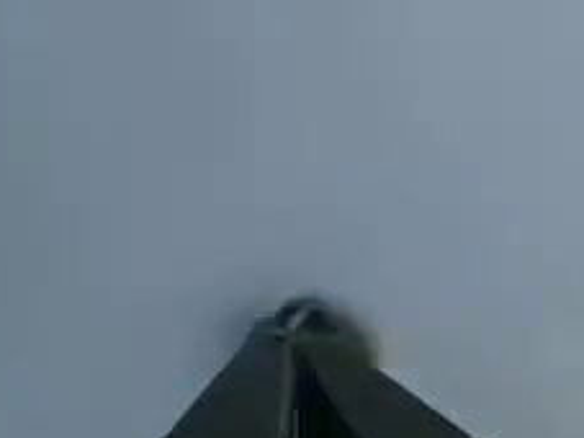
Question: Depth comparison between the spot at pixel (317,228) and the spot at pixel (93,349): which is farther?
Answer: the spot at pixel (317,228)

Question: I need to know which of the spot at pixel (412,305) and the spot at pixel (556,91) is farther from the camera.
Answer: the spot at pixel (556,91)

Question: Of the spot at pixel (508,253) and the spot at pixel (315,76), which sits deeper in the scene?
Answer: the spot at pixel (508,253)

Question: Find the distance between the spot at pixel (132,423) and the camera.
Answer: roughly 17.6 centimetres

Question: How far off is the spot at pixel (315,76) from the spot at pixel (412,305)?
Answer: roughly 8.1 centimetres

